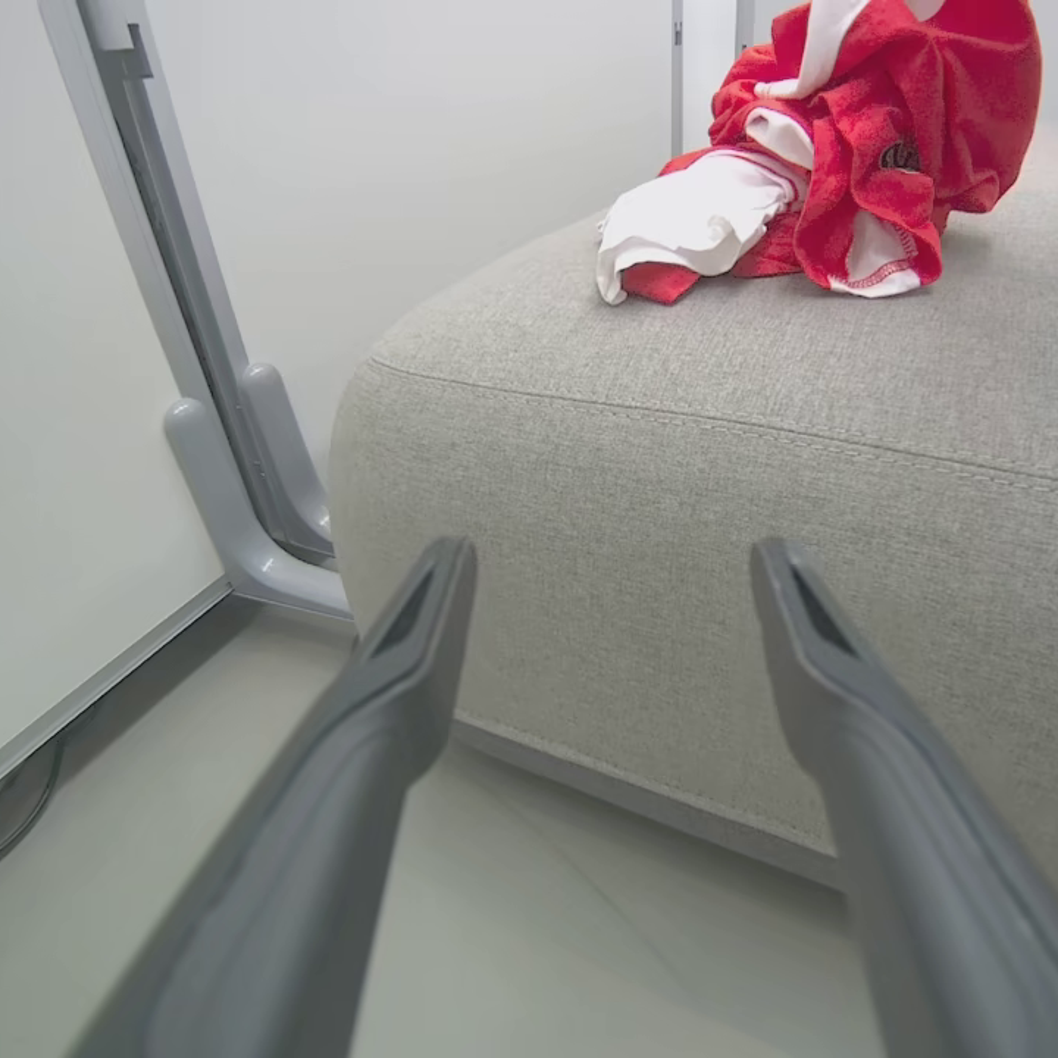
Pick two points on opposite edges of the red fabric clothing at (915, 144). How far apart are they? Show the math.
Actual size ≈ 15.6 cm
Edge pixels: (714, 144), (1027, 144)
Size in the image = 1027 - 714 = 313 px
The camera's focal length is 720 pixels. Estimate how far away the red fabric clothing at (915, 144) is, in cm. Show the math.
Distance = focal length * actual size / size in the image = 720 * 15.6 / 313 = 35.9 cm
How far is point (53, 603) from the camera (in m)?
0.511
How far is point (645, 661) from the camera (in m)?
0.350
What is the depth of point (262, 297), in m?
0.629
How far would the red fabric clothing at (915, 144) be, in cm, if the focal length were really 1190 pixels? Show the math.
Distance = focal length * actual size / size in the image = 1190 * 15.6 / 313 = 59.3 cm
